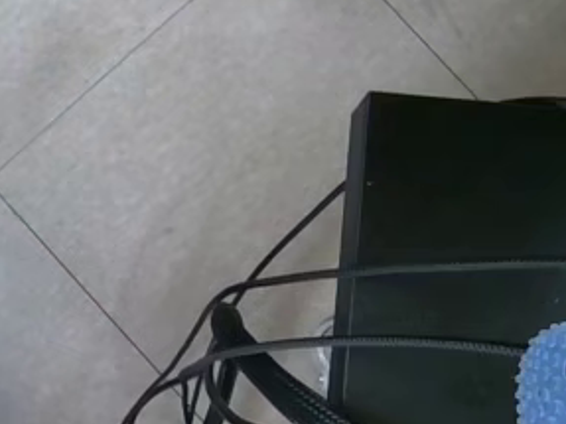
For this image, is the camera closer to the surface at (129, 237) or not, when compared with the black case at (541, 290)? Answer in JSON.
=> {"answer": false}
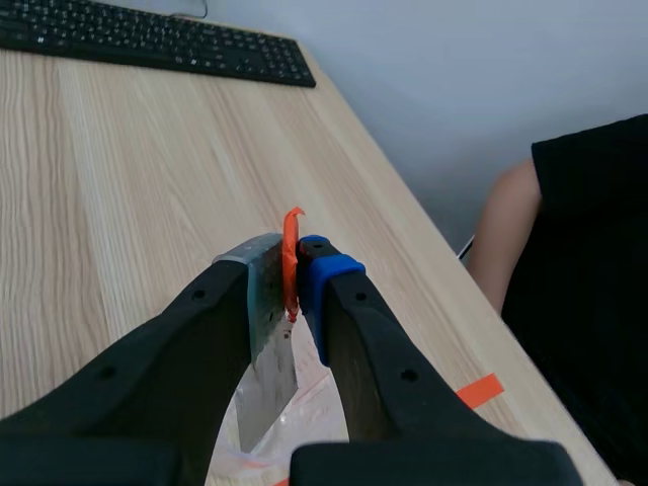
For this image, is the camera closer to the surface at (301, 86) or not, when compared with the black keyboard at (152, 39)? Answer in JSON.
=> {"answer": false}
